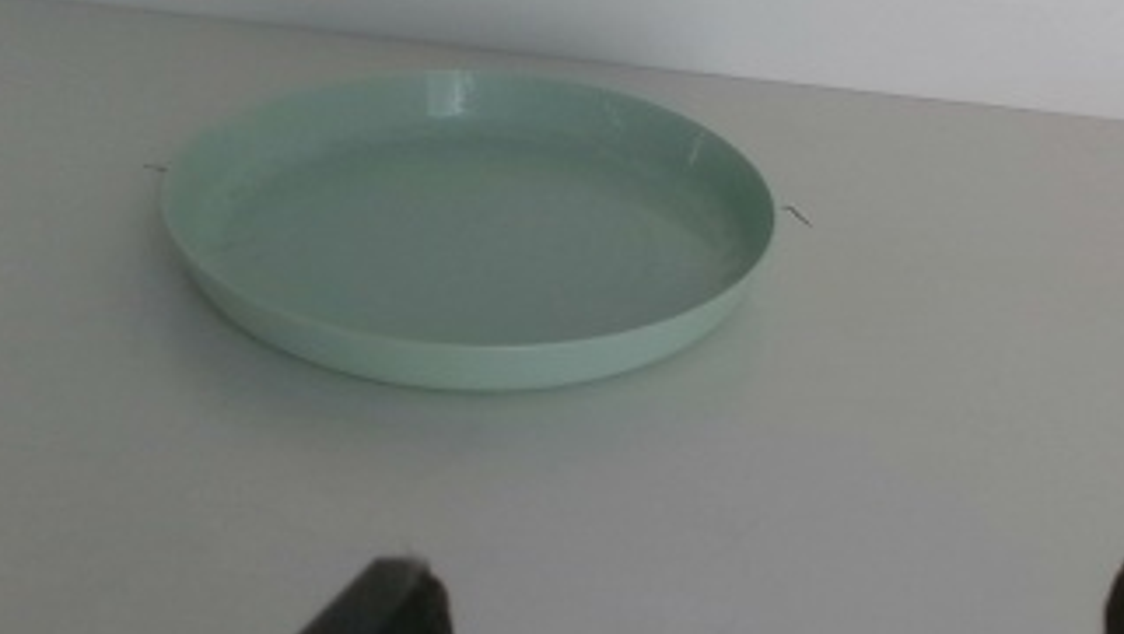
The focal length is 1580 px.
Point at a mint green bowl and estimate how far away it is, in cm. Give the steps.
Location: (470, 232)
Edges: (166, 231), (775, 231)
Size in the image = 775 − 166 = 609 px
Actual size ≈ 17.9 cm
Distance = focal length × actual size ÷ size in the image = 1580 × 17.9 ÷ 609 = 46.4 cm
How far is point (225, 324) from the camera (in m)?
0.442
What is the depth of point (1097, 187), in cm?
58.7
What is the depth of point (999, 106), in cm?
64.7
